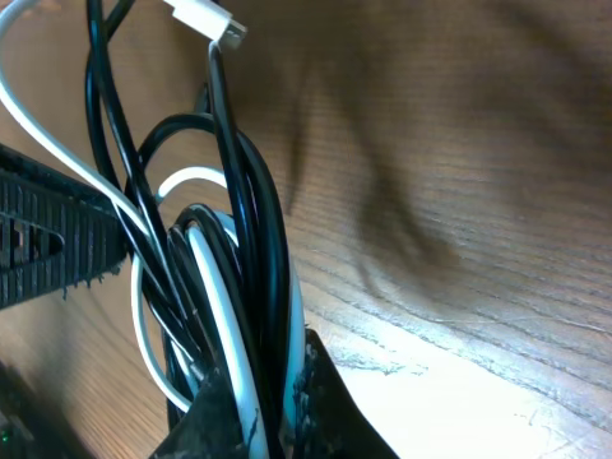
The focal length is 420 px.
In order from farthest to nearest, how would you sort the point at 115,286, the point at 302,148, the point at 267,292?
the point at 115,286
the point at 302,148
the point at 267,292

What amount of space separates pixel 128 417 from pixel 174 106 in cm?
22.8

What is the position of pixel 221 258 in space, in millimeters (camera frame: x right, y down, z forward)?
(-19, 7, 92)

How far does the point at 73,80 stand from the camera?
0.332 m

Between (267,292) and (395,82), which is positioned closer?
(267,292)

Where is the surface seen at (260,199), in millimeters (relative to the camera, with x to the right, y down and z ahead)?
(-11, -7, 102)

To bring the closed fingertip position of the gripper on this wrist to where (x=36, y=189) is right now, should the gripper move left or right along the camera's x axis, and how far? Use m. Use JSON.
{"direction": "left", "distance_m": 0.063}

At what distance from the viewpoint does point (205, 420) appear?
5.9 centimetres

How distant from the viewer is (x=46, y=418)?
1.220 ft

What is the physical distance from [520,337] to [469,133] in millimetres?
79

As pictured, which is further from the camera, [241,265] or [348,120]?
[348,120]

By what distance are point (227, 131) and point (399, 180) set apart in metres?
0.100

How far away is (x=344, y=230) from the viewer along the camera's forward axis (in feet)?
0.647

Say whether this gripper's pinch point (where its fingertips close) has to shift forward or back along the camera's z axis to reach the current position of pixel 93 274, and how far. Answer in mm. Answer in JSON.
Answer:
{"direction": "forward", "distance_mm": 18}

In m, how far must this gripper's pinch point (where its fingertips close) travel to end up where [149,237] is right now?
0.048

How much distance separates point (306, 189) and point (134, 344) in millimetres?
181

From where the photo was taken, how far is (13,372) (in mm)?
415

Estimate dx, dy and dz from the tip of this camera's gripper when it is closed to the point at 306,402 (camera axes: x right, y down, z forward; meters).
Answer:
(0.011, -0.007, -0.027)

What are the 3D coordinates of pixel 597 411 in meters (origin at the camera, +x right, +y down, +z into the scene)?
(0.096, 0.061, 0.149)

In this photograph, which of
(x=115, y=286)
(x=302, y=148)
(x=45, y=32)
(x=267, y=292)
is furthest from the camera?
(x=45, y=32)

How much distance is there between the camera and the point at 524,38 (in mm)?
158

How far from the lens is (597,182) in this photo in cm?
14.8

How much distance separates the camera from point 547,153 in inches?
6.09

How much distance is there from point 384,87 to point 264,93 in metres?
0.068

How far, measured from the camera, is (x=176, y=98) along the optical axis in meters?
0.260

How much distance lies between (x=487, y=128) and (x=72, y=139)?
32.0 cm
